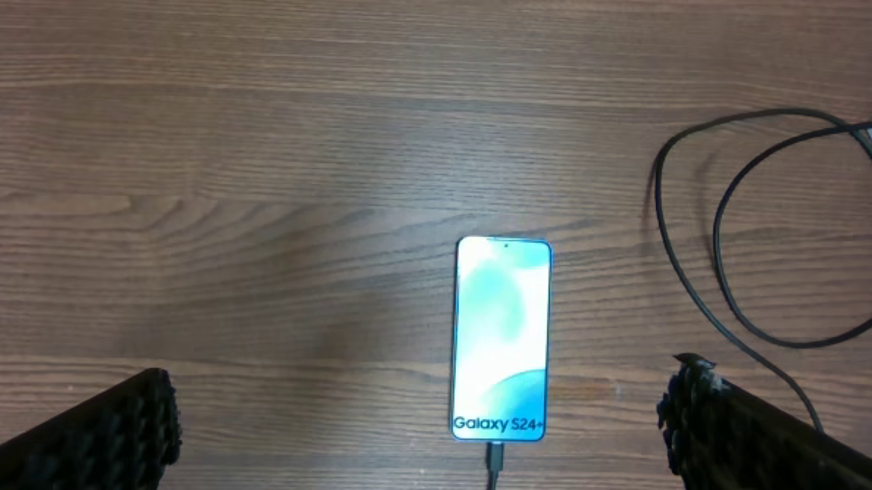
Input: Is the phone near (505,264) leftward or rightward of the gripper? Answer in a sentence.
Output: Pretty sure it's right.
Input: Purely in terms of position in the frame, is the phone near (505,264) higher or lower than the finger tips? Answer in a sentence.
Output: In the frame, the phone near (505,264) appears higher than the finger tips.
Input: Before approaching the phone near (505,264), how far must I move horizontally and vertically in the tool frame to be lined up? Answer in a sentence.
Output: Shift 7.7 cm right and 11.9 cm down.
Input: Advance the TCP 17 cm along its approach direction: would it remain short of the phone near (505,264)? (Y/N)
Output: Y.
